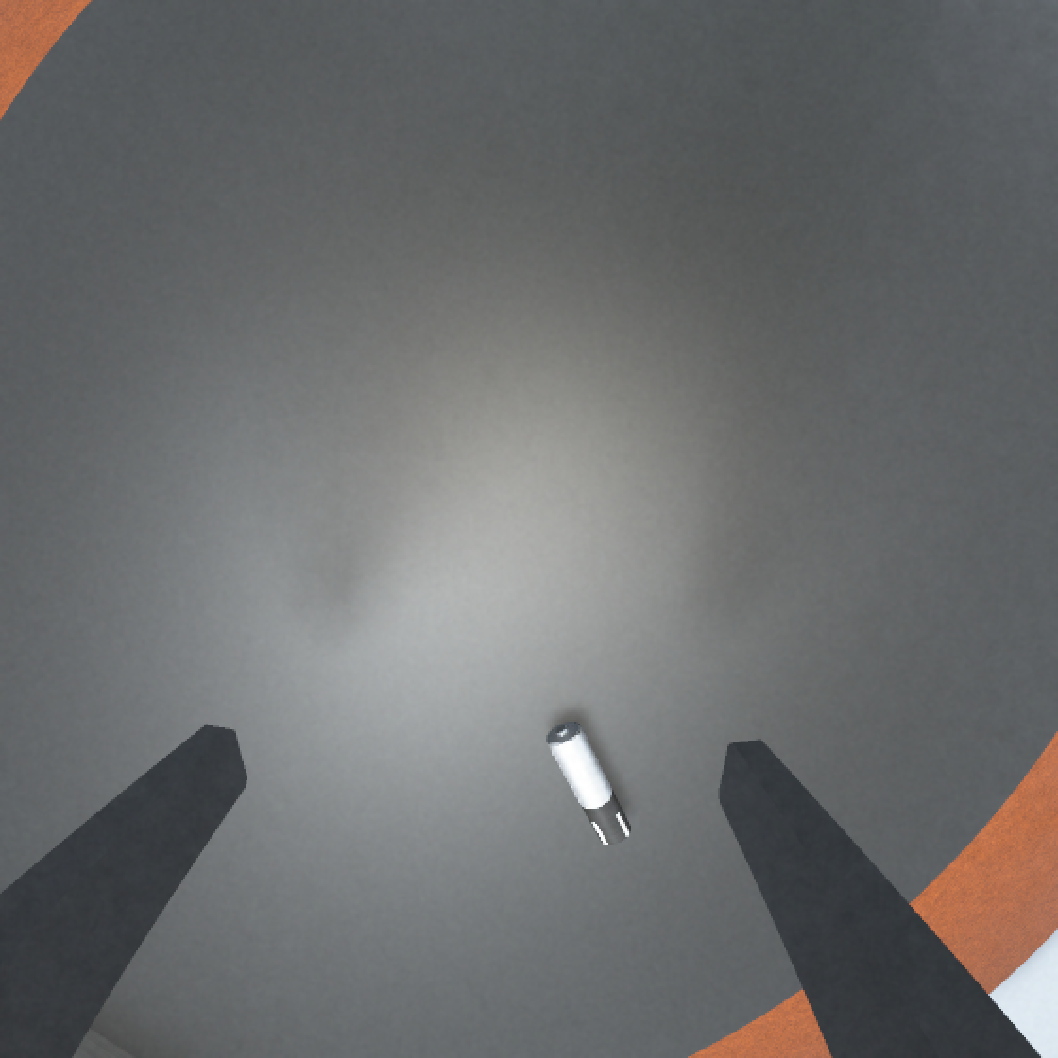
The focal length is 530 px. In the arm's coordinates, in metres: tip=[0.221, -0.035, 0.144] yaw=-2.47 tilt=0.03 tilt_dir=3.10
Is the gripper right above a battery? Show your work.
Battery: pixel (588, 781)
Where the gripper would land: (484, 667)
Offset right in the picture ~ 0.028 m
Offset up in the picture ~ -0.031 m
Picture right, in the arm's axes = (cos(yaw), sin(yaw)) = (cos(-2.47), sin(-2.47)) = (-0.783, -0.622)
Picture up, in the arm's axes = (-sin(yaw), cos(yaw)) = (0.622, -0.783)
Move = offset right * picture right + offset up * picture up = 0.028 * (-0.783, -0.622) + (-0.031) * (0.622, -0.783) = (-0.041, 0.007) m
Goal = tip + move = (0.221, -0.035) + (-0.041, 0.007) = (0.180, -0.028) m
Distance to move = sqrt((-0.041)**2 + 0.007**2) = 0.042 m
Lined up (within 0.02 m)? 0.042 >= 0.02, so no
